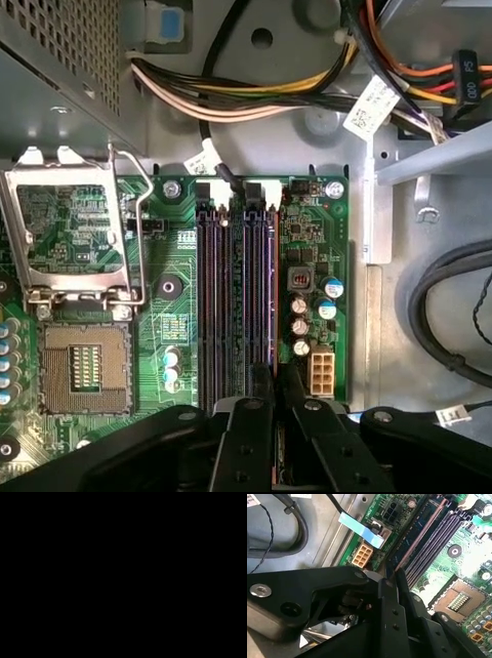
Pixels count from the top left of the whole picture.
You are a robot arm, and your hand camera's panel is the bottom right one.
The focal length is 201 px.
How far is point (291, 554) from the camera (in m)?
0.18
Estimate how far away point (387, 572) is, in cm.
14.1
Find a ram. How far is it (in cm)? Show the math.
Location: (416, 541)
Endpoints: (391, 562), (445, 498)
Span in pixels = √((445 - 391)² + (562 - 498)²) = 84 px
Real span ≈ 5.9 cm
Distance = focal length × real span / span in pixels = 201 × 5.9 / 84 = 14.1 cm
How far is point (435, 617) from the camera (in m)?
0.12
